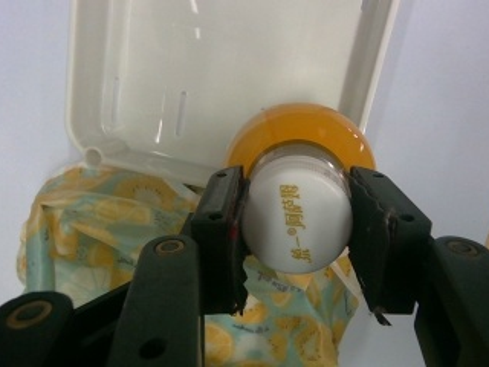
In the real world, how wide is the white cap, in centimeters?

Approximately 3.0 centimetres.

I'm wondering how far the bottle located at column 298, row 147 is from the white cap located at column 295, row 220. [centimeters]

About 3.3 centimetres.

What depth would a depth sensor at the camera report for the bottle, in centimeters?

Roughly 11.5 centimetres from the viewpoint.

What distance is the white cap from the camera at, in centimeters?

Around 9.2 centimetres.

